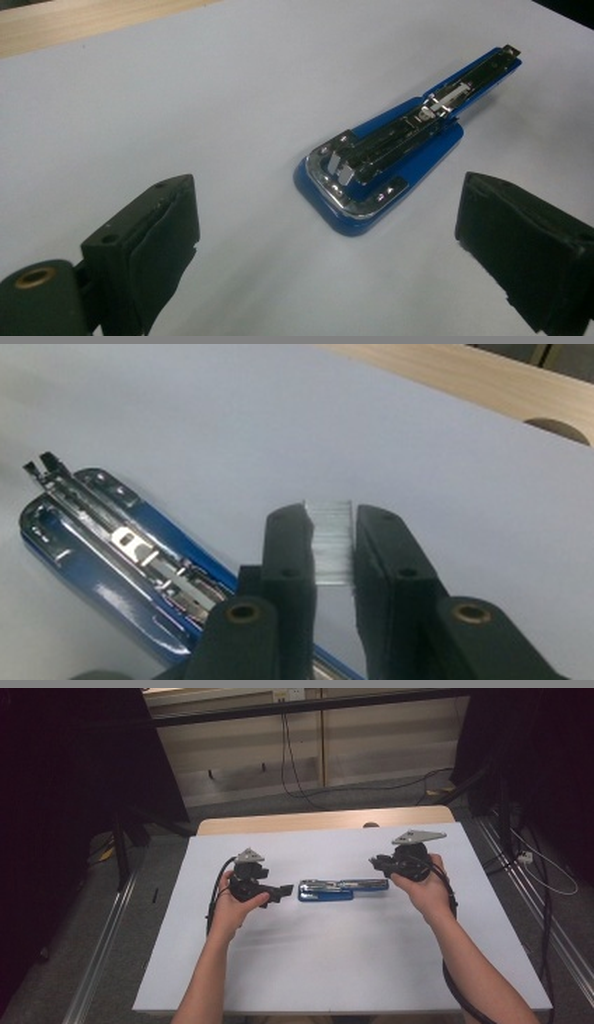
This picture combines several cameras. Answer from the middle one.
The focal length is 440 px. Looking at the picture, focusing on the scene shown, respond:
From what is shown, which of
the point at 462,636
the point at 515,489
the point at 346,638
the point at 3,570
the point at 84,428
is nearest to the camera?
the point at 462,636

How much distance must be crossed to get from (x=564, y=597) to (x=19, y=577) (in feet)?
0.89

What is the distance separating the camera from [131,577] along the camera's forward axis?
19.7 cm

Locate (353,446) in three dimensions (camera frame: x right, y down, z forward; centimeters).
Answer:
(3.5, -4.1, 27.7)

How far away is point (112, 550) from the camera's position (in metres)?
0.20

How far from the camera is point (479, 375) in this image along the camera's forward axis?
35.7 cm

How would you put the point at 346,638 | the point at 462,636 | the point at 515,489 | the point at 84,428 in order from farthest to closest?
the point at 84,428, the point at 515,489, the point at 346,638, the point at 462,636

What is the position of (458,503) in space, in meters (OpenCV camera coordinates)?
(0.090, -0.005, 0.246)

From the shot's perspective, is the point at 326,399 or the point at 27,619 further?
the point at 326,399

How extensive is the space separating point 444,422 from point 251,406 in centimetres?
12.9

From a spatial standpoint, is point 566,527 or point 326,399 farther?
point 326,399

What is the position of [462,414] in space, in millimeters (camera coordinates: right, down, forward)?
(109, -65, 293)

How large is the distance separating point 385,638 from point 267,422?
9.27 inches

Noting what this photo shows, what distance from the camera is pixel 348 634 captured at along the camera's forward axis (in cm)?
20.1

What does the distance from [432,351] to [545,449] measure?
0.15 m

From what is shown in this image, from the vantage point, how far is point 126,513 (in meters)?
0.22

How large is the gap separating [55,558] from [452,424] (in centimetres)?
24.4

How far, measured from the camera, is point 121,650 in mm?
198

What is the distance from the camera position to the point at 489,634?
6.4 cm

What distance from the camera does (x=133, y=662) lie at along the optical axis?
19.4 cm

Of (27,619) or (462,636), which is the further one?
(27,619)

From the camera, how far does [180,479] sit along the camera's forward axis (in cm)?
26.4

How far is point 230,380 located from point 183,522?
0.13m
